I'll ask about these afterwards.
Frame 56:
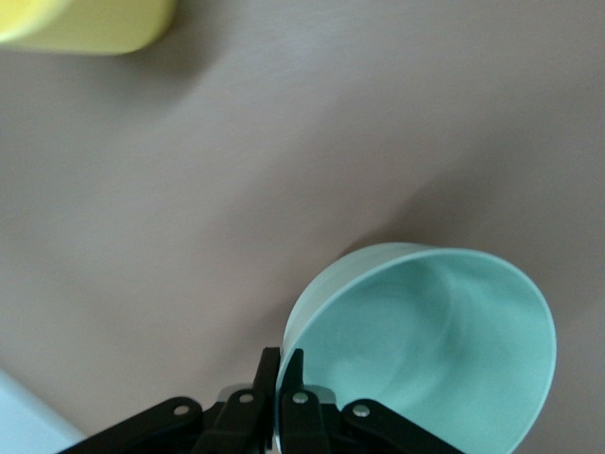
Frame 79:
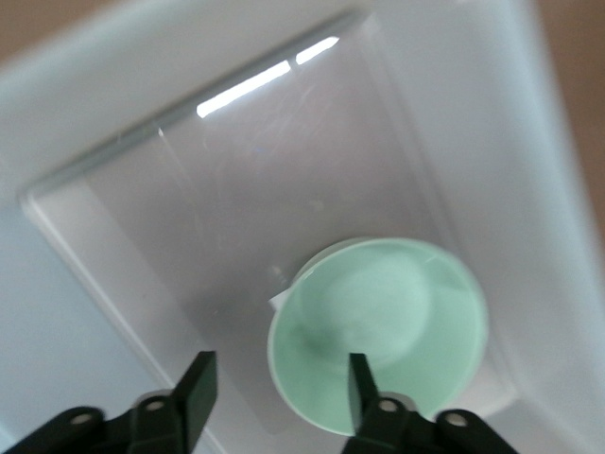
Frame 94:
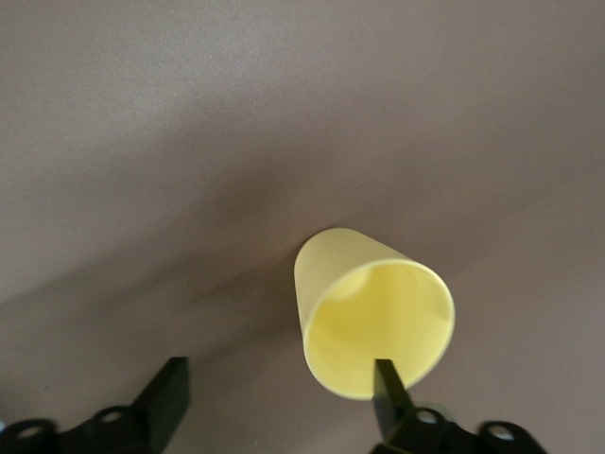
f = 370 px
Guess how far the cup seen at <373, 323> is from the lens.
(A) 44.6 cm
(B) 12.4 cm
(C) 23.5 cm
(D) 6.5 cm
(C)
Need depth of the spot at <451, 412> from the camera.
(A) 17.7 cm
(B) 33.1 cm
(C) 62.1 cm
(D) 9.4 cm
(B)
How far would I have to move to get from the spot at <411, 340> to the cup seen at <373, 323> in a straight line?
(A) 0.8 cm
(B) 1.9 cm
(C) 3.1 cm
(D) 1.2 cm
(C)
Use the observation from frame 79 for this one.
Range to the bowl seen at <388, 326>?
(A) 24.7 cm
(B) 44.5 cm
(A)
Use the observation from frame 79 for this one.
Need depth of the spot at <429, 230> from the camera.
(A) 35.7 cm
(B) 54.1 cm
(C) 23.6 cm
(C)
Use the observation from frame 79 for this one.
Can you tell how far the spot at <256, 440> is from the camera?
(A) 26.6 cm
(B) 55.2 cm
(A)
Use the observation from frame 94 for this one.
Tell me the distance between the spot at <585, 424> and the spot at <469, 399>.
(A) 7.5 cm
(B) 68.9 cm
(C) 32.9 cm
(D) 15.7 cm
(D)
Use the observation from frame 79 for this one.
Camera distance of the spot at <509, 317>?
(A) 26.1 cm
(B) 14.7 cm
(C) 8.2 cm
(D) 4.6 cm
(A)
